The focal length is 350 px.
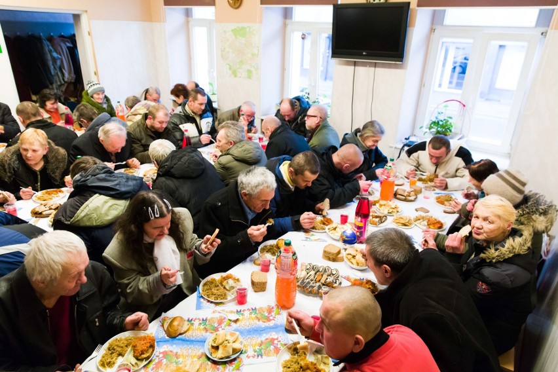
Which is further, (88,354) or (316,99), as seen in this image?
(316,99)

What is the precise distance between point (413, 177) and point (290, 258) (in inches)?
112

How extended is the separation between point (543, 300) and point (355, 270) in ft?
5.59

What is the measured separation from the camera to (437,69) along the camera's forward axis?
5.51m

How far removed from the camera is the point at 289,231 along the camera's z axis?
3.06 m

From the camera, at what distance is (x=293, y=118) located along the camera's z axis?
19.1ft

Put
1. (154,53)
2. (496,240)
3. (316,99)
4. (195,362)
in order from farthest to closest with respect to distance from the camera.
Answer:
(154,53) → (316,99) → (496,240) → (195,362)

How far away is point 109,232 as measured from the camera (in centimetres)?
262

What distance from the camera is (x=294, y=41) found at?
702 centimetres

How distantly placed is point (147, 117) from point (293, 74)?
11.7 ft

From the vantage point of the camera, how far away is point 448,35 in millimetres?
5219

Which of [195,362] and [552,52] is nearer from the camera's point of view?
[195,362]

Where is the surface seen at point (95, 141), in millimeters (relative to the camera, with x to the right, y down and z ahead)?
(-2182, -525, 4176)

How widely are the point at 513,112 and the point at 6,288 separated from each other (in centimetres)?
585

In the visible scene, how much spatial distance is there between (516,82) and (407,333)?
470 centimetres

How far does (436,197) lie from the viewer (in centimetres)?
386

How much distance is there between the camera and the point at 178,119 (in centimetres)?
546

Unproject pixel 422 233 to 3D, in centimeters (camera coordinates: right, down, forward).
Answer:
(128, 42, 313)

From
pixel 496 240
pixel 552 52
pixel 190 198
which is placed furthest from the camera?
pixel 552 52

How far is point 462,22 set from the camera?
5.13 m

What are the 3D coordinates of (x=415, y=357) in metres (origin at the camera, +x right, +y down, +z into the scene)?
(0.59, 0.74, 1.52)

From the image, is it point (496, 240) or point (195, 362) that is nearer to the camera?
point (195, 362)

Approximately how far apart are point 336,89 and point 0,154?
15.3 feet
